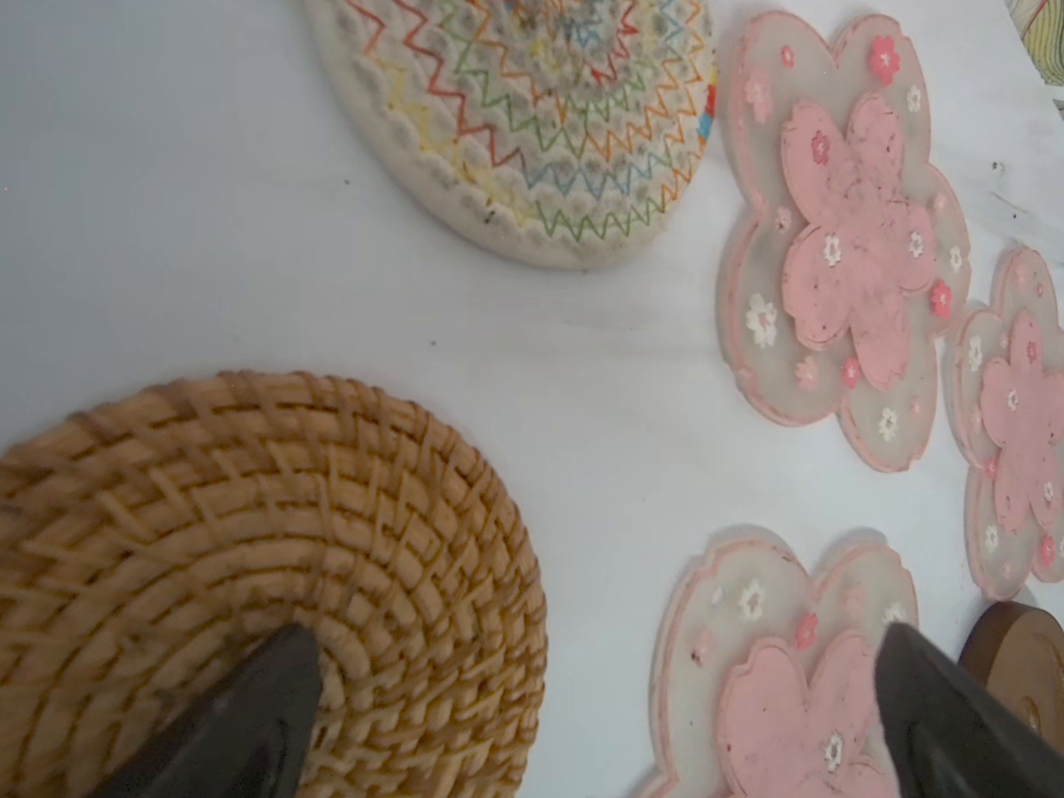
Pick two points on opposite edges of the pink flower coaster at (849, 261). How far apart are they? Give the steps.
Actual size ≈ 13.0 cm
Edge pixels: (842, 425), (849, 26)
Size in pixels = √((849 − 842)² + (425 − 26)²) = 399 px
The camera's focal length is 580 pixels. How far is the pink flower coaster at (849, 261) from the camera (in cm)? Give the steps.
Distance from the camera = focal length × actual size / size in pixels = 580 × 13.0 / 399 = 18.9 cm
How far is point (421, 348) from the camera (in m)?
0.116
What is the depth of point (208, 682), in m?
0.089
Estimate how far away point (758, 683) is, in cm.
16.6
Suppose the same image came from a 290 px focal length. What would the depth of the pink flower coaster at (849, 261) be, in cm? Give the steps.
Distance from the camera = focal length × actual size / size in pixels = 290 × 13.0 / 399 = 9.4 cm
